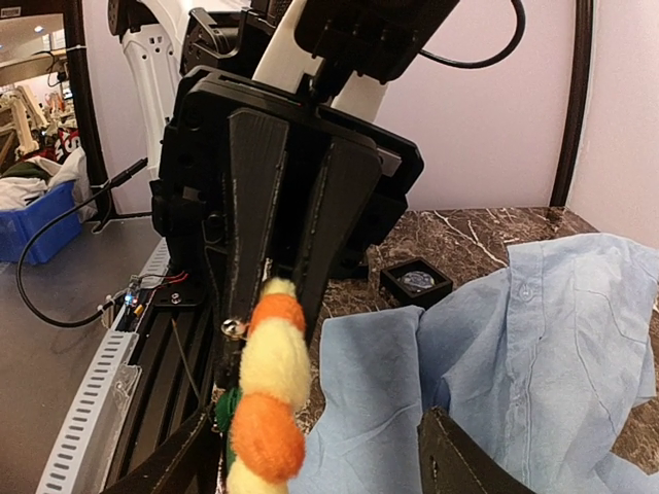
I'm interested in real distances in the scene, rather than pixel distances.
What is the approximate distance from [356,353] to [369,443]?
6.9 cm

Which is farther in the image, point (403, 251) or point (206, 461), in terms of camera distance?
point (403, 251)

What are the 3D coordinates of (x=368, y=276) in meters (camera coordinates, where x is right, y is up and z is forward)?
(0.064, -0.038, 0.470)

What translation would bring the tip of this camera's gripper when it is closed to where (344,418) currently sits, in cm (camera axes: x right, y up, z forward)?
(1.8, -7.9, 15.7)

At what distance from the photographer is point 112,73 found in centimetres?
52.4

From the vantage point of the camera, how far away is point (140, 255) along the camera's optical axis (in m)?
0.524

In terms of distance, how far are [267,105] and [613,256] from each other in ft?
0.892

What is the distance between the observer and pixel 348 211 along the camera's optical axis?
0.103m

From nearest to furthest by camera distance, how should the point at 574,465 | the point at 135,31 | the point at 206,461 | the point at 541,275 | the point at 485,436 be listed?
the point at 206,461 < the point at 574,465 < the point at 485,436 < the point at 541,275 < the point at 135,31

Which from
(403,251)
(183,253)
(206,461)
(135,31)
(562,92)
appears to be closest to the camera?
(206,461)

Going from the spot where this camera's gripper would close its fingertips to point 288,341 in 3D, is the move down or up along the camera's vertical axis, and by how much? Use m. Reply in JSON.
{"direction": "up", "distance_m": 0.034}

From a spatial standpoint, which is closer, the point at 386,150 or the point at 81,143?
the point at 386,150

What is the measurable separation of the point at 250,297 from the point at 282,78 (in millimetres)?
89

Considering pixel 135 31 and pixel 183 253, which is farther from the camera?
pixel 183 253

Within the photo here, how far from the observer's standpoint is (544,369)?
167 mm

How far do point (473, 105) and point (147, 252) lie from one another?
648 millimetres

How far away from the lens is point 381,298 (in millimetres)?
430

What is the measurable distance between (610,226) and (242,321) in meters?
0.778

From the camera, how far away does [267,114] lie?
106mm

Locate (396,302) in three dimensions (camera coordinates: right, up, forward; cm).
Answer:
(9.4, -6.7, 42.5)

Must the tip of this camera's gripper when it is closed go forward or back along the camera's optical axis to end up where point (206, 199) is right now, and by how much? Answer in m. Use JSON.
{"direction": "forward", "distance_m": 0.042}

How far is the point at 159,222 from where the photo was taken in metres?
0.403

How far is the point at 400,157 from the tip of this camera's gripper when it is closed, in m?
0.104

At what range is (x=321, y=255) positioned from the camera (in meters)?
0.095

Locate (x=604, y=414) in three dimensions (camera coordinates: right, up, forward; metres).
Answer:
(0.173, -0.101, 0.149)

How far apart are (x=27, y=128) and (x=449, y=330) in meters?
1.349

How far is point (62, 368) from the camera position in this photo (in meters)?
0.310
